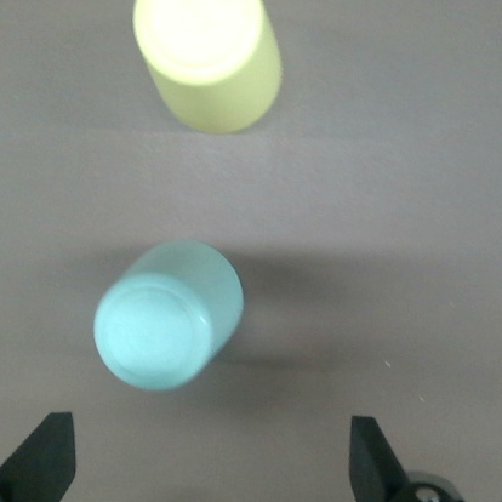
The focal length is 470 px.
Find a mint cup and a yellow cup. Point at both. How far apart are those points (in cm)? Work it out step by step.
Mint cup: at (169, 317), depth ≈ 21.5 cm
Yellow cup: at (205, 43), depth ≈ 20.1 cm
Gap in the image plane ≈ 12.1 cm
Depth gap = 21.5 − 20.1 = 1.4 cm
Straight-line distance = √(gap in the image plane² + depth gap²) = √(12.1² + 1.4²) = 12.2 cm
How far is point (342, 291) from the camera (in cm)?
29.4
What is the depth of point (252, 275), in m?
0.296
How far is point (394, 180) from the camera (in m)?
0.285
